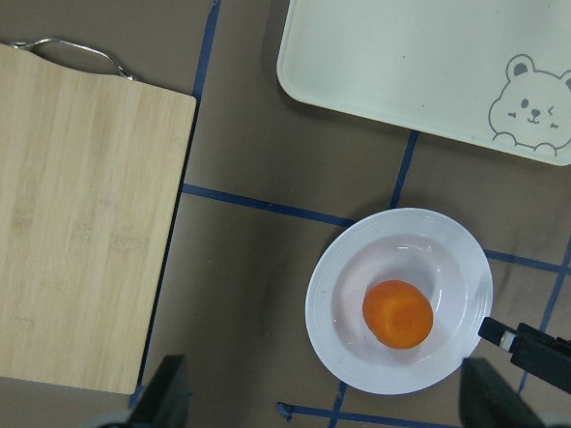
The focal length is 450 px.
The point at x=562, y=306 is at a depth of 581 mm.
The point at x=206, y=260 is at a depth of 500 mm.
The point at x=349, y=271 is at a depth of 509 mm.
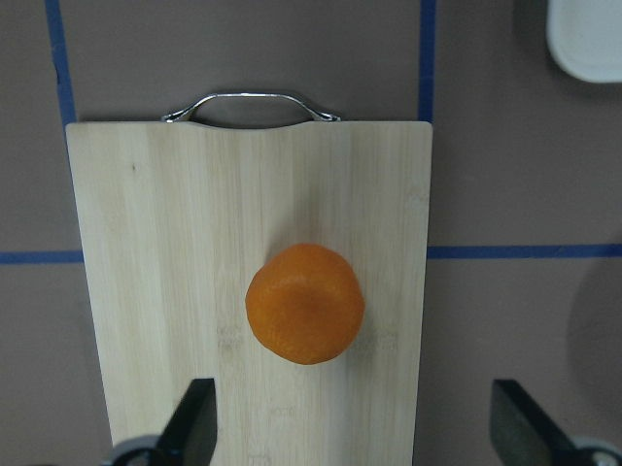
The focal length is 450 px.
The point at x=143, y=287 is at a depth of 301 mm.
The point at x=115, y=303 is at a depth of 311 mm.
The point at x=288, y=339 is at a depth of 247 mm.
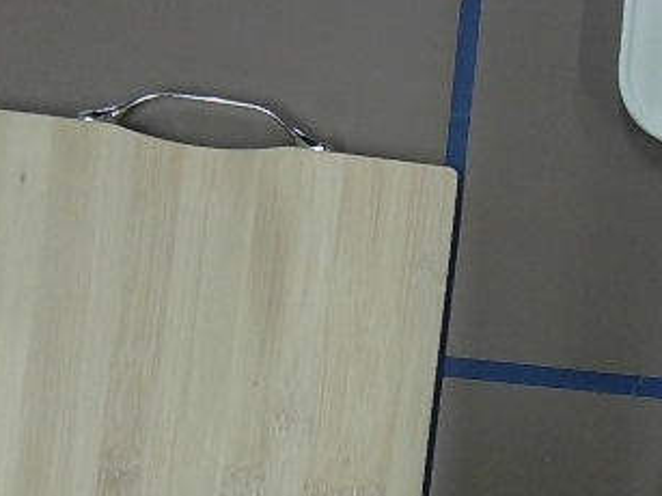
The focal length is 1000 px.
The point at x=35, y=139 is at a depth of 494 mm.
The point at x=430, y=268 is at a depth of 473 mm.
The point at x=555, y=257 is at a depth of 476 mm.
